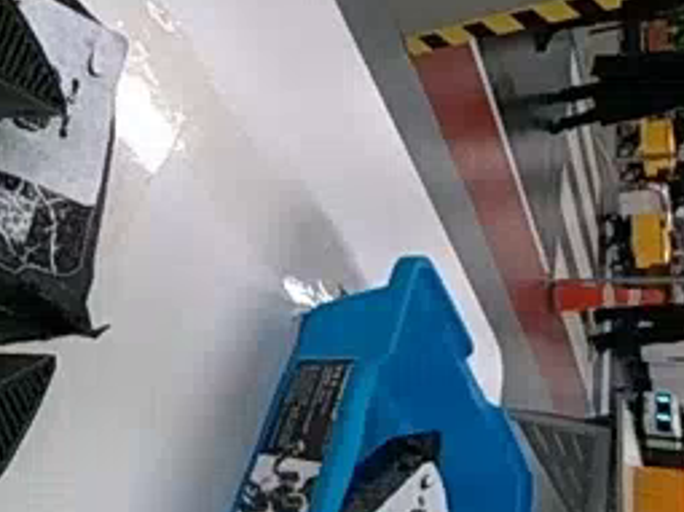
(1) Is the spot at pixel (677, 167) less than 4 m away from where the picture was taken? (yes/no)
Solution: no
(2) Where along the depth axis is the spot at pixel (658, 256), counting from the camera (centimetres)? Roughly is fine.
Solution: 760 cm
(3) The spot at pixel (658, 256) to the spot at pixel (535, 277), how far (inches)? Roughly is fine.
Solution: 156 in
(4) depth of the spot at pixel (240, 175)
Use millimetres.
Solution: 314 mm
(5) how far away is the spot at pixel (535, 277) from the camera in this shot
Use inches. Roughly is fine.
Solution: 174 in
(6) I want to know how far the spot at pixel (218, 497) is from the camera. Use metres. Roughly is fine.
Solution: 0.28 m
